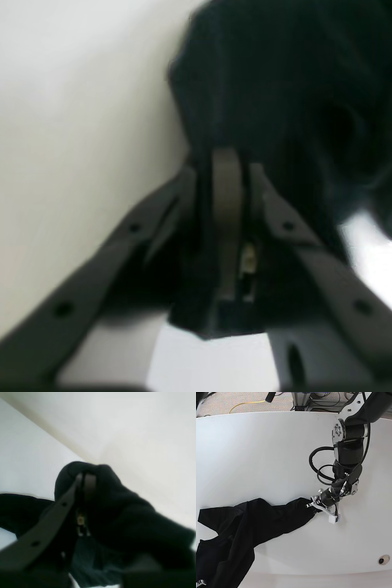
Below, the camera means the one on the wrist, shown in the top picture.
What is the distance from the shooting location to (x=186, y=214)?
3.68 inches

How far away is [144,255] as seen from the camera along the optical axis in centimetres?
8.0

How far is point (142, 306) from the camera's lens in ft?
0.269

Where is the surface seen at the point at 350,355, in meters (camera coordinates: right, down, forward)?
(0.024, 0.025, 0.054)

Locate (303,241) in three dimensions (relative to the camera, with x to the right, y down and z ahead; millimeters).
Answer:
(25, 11, 79)

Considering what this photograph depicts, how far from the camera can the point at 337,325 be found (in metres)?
0.058

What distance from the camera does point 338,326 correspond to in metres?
0.058

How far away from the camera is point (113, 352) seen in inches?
2.76

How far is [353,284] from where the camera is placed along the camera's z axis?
67 mm

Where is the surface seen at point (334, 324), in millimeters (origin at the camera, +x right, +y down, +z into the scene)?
(24, 22, 59)

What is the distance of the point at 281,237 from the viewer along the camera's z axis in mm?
81

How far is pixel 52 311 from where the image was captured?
0.208 ft

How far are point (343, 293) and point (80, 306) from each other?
0.048 m
